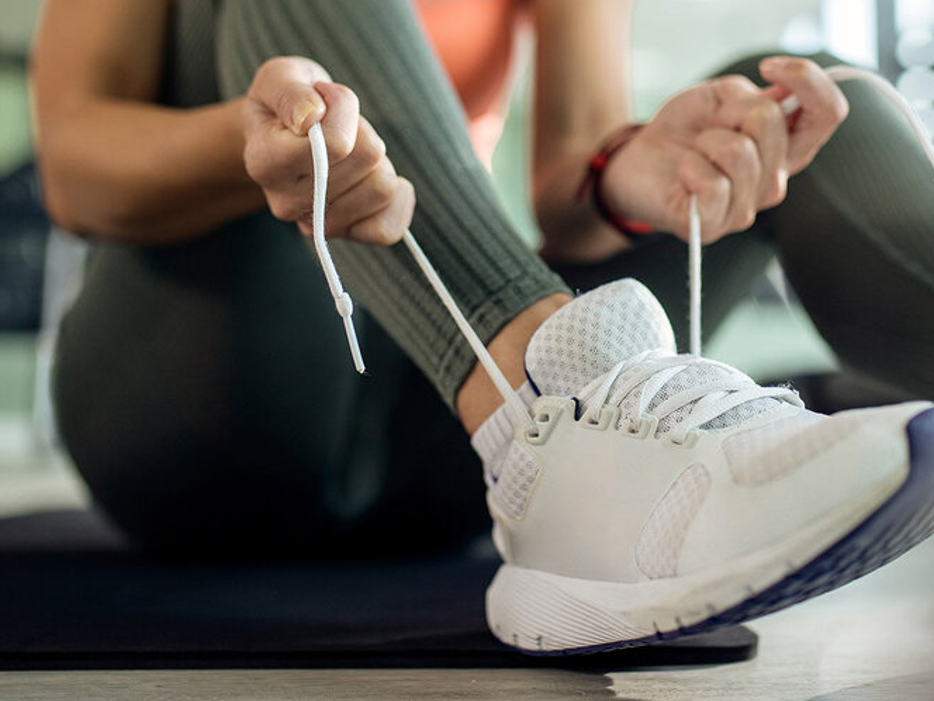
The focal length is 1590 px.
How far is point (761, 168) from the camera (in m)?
0.931
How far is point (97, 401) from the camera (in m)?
1.125
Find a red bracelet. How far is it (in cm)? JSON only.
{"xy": [595, 183], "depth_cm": 107.0}
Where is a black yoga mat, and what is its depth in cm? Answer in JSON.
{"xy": [194, 610], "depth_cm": 100.7}
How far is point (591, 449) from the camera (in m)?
0.801
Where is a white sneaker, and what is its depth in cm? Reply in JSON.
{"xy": [689, 487], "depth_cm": 76.2}
